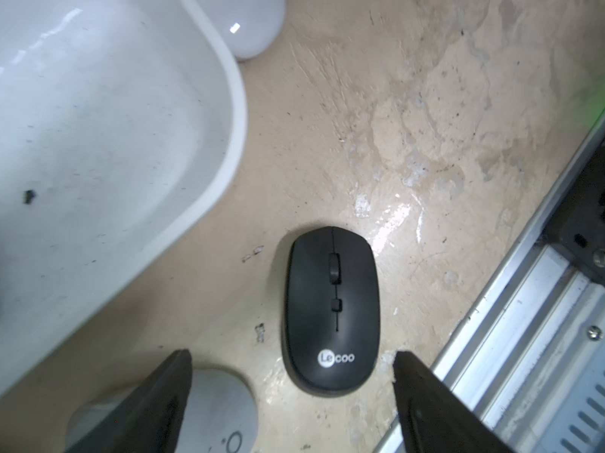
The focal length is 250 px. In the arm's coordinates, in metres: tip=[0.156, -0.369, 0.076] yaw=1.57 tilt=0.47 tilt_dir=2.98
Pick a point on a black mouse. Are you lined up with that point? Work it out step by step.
Black mouse: at (333, 296)
Spot straight below the gripper: (289, 320)
Gap right in the picture ~ 0.024 m
Gap up in the picture ~ 0.011 m
Picture right, in the arm's axes = (cos(yaw), sin(yaw)) = (cos(1.57), sin(1.57)) = (0.001, 1.000)
Picture up, in the arm's axes = (-sin(yaw), cos(yaw)) = (-1.000, 0.001)
Move = gap right * picture right + gap up * picture up = 0.024 * (0.001, 1.000) + 0.011 * (-1.000, 0.001) = (-0.011, 0.024) m
New position = tip + move = (0.156, -0.369) + (-0.011, 0.024) = (0.145, -0.345) m
Length of the move = sqrt((-0.011)**2 + 0.024**2) = 0.026 m
Lined up (within 0.02 m)? 0.026 >= 0.02, so no
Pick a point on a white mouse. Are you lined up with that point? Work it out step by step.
White mouse: at (247, 22)
Spot straight below the gripper: (289, 320)
Gap right in the picture ~ -0.020 m
Gap up in the picture ~ 0.144 m
Picture right, in the arm's axes = (cos(yaw), sin(yaw)) = (cos(1.57), sin(1.57)) = (0.001, 1.000)
Picture up, in the arm's axes = (-sin(yaw), cos(yaw)) = (-1.000, 0.001)
Move = gap right * picture right + gap up * picture up = -0.020 * (0.001, 1.000) + 0.144 * (-1.000, 0.001) = (-0.144, -0.020) m
New position = tip + move = (0.156, -0.369) + (-0.144, -0.020) = (0.012, -0.389) m
Length of the move = sqrt((-0.144)**2 + (-0.020)**2) = 0.145 m
Lined up (within 0.02 m)? 0.145 >= 0.02, so no
